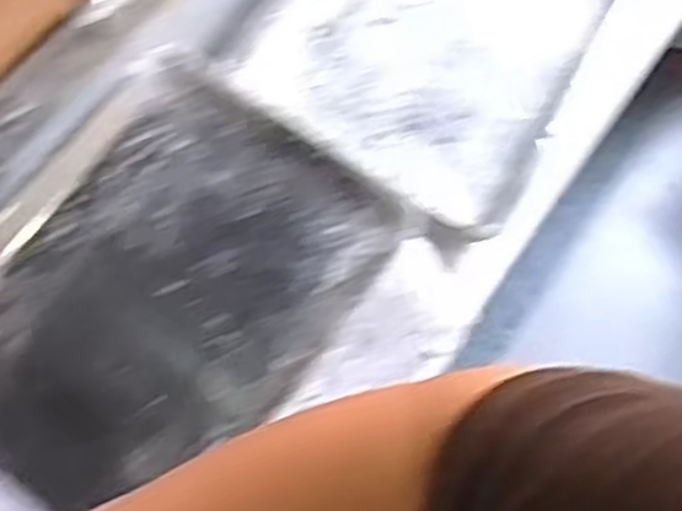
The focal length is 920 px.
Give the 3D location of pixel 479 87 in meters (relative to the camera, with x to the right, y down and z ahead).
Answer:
(0.124, -0.153, 0.836)

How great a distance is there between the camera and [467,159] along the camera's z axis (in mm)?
804

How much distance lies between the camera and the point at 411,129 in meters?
0.81

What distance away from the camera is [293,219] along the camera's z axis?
658mm

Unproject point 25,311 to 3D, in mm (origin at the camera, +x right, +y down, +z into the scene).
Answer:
(-215, 38, 614)

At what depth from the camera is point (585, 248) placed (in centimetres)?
167.4

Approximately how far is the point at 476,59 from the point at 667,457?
2.022ft

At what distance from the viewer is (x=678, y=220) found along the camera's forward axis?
1720 mm

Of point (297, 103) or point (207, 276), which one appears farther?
point (297, 103)

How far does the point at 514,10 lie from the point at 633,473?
0.65 meters

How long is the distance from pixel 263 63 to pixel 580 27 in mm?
289

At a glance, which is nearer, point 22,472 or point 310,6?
point 22,472

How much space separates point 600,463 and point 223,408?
13.94 inches

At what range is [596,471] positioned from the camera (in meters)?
0.29

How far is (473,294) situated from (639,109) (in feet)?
3.54

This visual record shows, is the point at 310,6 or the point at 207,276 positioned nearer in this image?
the point at 207,276

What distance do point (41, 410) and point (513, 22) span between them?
54.1cm

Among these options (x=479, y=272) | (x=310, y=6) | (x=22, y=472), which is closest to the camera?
(x=22, y=472)

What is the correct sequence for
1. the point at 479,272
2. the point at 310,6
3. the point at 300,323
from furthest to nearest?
1. the point at 310,6
2. the point at 479,272
3. the point at 300,323

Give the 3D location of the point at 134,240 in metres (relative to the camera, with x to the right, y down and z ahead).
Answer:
(-0.146, -0.011, 0.641)

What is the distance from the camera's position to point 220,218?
0.65 m

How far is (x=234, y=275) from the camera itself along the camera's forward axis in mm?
642

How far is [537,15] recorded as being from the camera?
0.85 m
